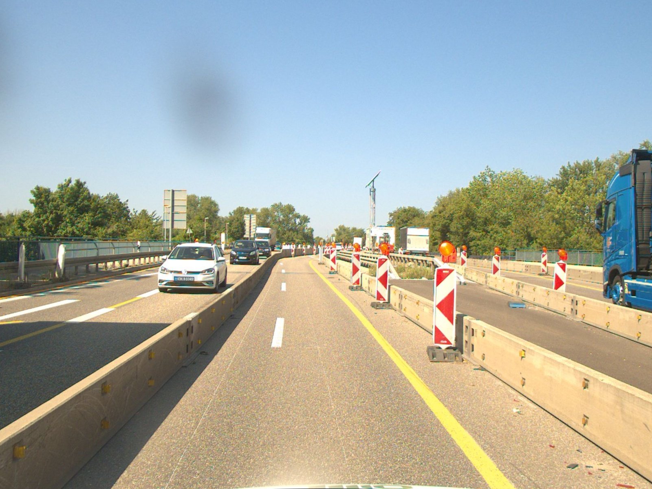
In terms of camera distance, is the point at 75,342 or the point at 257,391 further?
the point at 75,342

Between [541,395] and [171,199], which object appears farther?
[171,199]

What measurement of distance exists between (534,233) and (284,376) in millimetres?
67497

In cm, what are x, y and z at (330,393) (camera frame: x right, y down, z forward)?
(4, 145, 673)

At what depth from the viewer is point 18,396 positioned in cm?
648

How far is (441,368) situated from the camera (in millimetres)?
8084

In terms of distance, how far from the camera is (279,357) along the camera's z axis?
8.83 metres

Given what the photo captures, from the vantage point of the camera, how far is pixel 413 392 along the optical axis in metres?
6.76

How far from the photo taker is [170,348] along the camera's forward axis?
7.09 meters

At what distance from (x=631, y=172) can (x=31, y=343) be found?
46.1ft

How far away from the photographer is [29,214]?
56383mm

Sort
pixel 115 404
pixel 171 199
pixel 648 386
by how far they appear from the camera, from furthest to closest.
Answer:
1. pixel 171 199
2. pixel 115 404
3. pixel 648 386

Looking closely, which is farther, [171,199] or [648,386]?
[171,199]

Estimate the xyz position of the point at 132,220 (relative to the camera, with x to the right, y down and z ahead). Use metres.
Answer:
(-21.75, -2.56, 73.86)

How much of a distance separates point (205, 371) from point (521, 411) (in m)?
3.66

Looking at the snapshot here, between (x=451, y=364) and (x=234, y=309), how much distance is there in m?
6.10

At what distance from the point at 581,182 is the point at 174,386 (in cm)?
6568

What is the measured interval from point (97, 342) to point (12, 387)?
3046 mm

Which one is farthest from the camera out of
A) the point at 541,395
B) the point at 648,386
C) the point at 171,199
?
the point at 171,199

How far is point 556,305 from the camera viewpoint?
16549mm

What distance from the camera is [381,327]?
1211cm

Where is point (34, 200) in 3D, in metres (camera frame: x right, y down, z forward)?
(-24.36, -3.50, 55.03)

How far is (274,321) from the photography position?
12.9 metres
